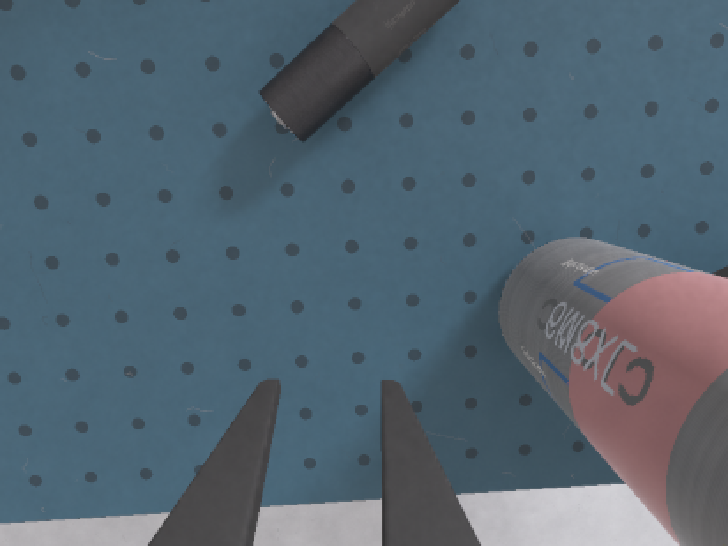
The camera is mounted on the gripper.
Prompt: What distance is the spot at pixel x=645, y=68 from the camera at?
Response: 16.5 cm.

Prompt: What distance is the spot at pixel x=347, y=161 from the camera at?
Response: 17.0 cm.

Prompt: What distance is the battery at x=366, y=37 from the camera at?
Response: 14.2 cm.

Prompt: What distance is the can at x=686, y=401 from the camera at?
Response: 8.1 cm.

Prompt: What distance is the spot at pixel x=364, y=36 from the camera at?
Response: 14.2 cm.

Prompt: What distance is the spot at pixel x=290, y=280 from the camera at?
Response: 17.8 cm.

